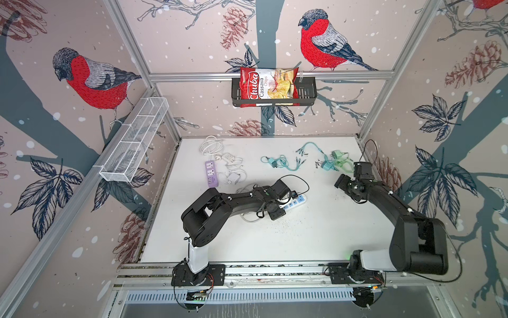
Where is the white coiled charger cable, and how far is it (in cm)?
(214, 146), 118.7 cm
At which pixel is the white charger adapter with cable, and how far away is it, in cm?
(236, 174), 103.4 cm
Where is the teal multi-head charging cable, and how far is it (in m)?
(301, 151), 1.163 m
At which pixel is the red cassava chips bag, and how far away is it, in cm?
(255, 83), 90.7 cm
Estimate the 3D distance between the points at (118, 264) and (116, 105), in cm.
63.1
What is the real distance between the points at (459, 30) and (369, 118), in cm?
55.9
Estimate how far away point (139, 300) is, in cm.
69.8
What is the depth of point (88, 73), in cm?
65.8
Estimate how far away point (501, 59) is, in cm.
53.8
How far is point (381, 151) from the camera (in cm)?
113.1
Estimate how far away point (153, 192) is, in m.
1.017
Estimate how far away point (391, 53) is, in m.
0.912
